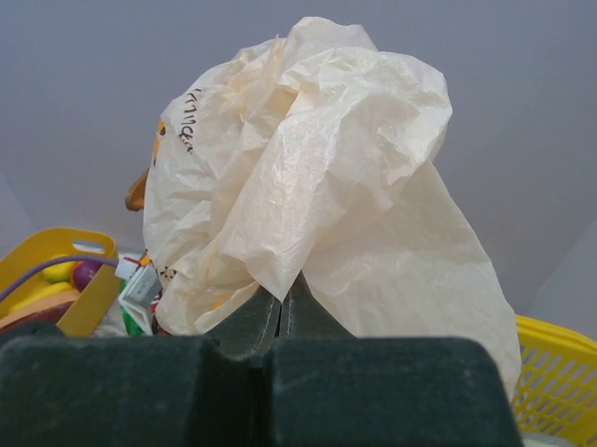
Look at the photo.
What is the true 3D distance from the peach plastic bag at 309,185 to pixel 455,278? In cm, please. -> 11.0
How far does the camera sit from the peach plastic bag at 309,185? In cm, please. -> 11.4
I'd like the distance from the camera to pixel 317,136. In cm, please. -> 12.1
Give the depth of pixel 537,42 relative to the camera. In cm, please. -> 46.7
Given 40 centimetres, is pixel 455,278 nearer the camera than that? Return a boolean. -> True
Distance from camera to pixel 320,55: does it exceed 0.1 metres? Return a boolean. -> True
